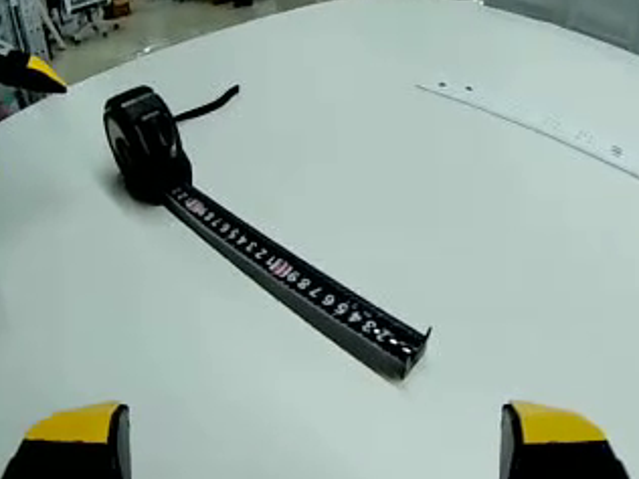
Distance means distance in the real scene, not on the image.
**Question:** If I drew a straight line from the spot at (280, 31) to the spot at (195, 401), how long would it be?
**Answer:** 67 centimetres

**Question:** Camera distance of the spot at (280, 31)?
**Answer:** 70 centimetres

**Question:** What depth does the camera see the spot at (522, 421) at?
**Answer:** 10 centimetres

**Question:** So which is further, the spot at (63, 23) or the spot at (195, 401)?
**Answer:** the spot at (63, 23)

